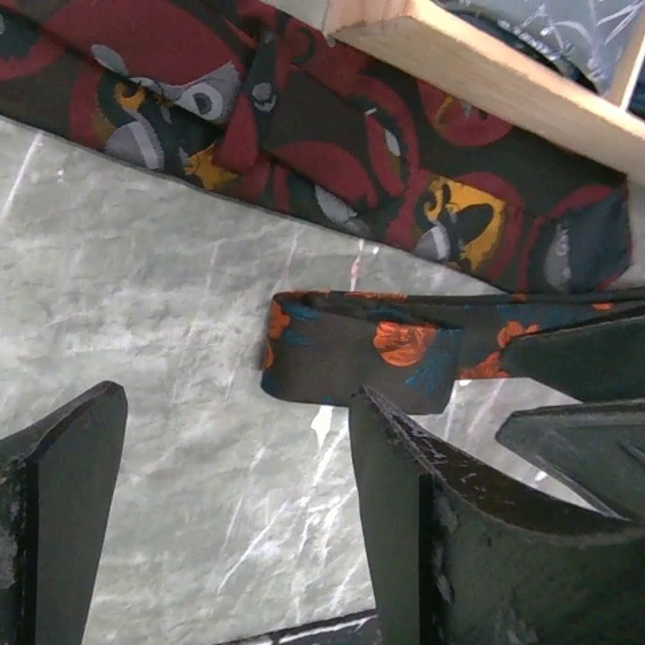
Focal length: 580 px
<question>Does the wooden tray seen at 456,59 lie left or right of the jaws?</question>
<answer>Right.</answer>
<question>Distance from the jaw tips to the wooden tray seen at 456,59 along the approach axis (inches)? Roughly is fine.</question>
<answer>5 inches.</answer>
